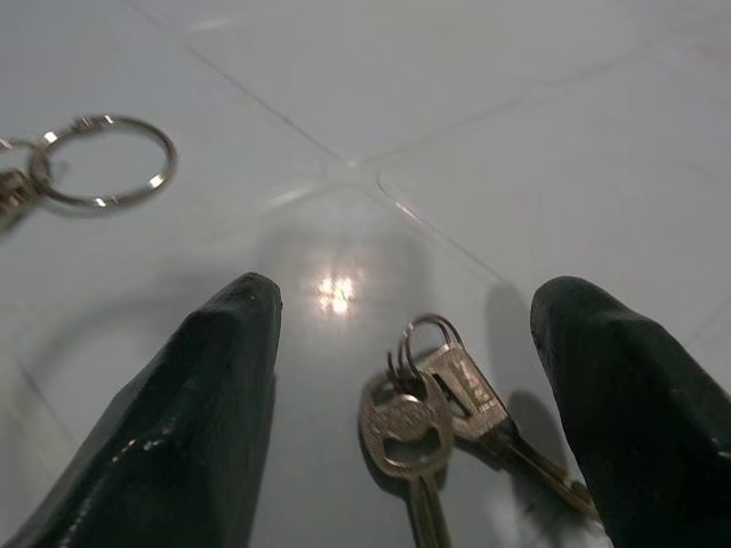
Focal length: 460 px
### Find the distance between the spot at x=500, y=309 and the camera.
Roughly 128 millimeters from the viewpoint.

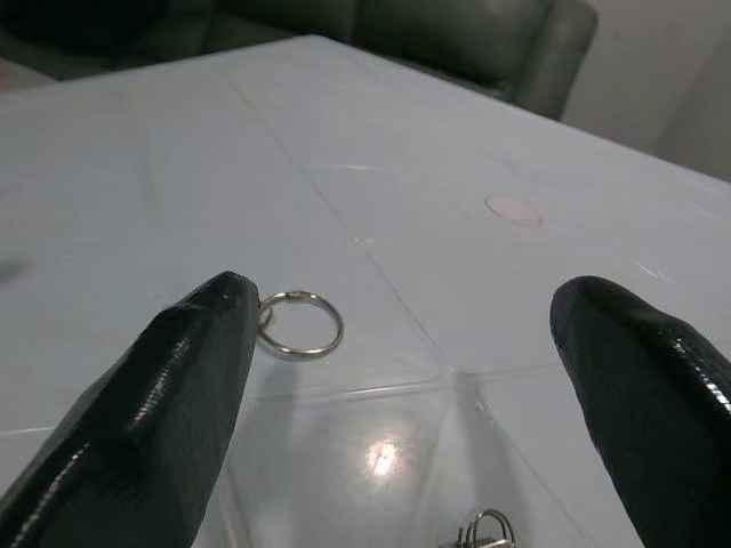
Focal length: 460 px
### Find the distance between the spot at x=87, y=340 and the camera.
Roughly 182 millimeters from the viewpoint.

